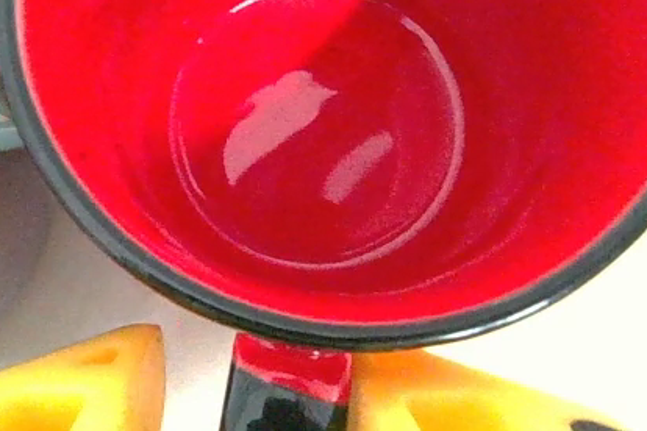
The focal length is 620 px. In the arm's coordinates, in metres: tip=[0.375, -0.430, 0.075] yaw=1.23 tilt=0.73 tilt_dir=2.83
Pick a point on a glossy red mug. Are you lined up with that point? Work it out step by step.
Glossy red mug: pixel (361, 30)
Spot straight below the gripper: (246, 357)
Offset right in the picture ≈ 0.026 m
Offset up in the picture ≈ 0.070 m
Picture right, in the arm's axes = (cos(yaw), sin(yaw)) = (cos(1.23), sin(1.23)) = (0.334, 0.942)
Picture up, in the arm's axes = (-sin(yaw), cos(yaw)) = (-0.942, 0.334)
Move = offset right * picture right + offset up * picture up = 0.026 * (0.334, 0.942) + 0.070 * (-0.942, 0.334) = (-0.057, 0.048) m
New position = tip + move = (0.375, -0.430) + (-0.057, 0.048) = (0.318, -0.382) m
Length of the move = sqrt((-0.057)^2 + 0.048^2) = 0.075 m
Lined up (within 0.02 m)? 0.075 >= 0.02, so no
